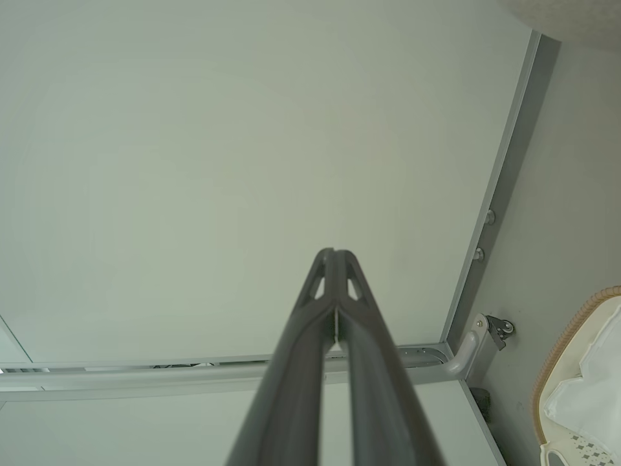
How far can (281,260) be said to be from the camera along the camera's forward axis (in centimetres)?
74.4

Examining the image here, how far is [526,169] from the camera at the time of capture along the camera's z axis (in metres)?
0.649

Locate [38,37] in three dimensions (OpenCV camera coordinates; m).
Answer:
(-0.428, -0.308, 0.492)

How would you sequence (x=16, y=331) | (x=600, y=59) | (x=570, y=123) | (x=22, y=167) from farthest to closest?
(x=16, y=331), (x=22, y=167), (x=570, y=123), (x=600, y=59)

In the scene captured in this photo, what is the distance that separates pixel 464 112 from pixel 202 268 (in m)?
0.641

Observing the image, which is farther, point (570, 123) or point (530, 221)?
point (530, 221)

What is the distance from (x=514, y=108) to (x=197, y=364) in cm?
97.4

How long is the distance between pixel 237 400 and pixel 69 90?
70.8 centimetres

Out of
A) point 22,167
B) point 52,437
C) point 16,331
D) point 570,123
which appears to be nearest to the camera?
point 570,123

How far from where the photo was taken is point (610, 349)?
0.374m

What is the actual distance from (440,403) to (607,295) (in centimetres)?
52.9

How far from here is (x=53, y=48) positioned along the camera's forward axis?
0.501 m

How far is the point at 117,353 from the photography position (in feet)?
2.774

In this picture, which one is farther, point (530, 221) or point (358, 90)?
point (530, 221)

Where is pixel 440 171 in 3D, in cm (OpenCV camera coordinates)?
(27.1, -12.8, 64.6)

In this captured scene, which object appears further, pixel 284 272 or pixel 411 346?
pixel 411 346

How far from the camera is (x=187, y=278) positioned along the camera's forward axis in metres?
0.742

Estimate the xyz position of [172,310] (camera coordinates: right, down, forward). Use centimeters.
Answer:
(-33.6, 19.1, 78.6)

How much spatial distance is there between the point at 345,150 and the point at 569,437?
1.900 ft

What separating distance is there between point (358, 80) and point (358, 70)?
0.66 inches

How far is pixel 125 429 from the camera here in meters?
0.686

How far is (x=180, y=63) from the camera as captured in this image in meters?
0.532

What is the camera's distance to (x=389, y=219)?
70.1 centimetres
